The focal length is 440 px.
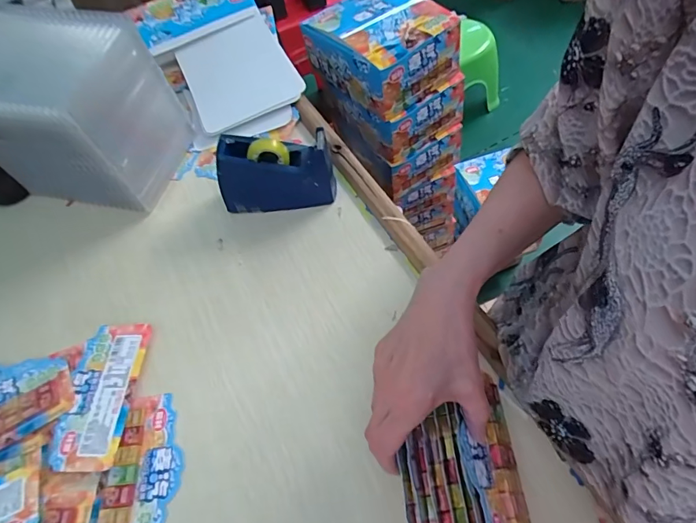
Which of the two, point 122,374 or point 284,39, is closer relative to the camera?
point 122,374

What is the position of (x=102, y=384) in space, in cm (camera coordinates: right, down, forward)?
(-24.9, 12.4, 44.7)

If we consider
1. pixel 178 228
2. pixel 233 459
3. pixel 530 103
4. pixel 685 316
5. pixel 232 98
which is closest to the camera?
pixel 685 316

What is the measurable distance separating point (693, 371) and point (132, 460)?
43.6 centimetres

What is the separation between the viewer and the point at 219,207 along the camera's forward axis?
0.569 metres

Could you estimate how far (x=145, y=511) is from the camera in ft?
1.273

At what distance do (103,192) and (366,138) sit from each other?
41.1cm

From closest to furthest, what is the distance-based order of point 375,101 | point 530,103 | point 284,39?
point 375,101 < point 284,39 < point 530,103

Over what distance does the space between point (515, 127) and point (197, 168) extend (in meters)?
1.179

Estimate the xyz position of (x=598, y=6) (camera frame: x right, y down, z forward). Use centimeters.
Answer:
(14.7, -15.0, 25.9)

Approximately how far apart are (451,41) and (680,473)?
0.590m

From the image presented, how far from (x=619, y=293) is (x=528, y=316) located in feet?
0.669

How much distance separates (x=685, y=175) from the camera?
0.198m

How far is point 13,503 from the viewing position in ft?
1.292

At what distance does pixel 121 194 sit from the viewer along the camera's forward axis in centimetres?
55.3

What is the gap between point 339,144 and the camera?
1.925 feet

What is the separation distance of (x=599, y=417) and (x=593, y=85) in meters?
0.223

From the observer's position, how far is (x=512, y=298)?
1.507ft

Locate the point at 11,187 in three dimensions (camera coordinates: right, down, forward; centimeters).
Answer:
(-45.1, -10.0, 59.1)

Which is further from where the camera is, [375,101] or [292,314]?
[375,101]

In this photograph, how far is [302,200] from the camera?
54.5 cm

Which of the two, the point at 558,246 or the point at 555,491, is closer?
the point at 555,491

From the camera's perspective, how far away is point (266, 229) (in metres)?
0.551
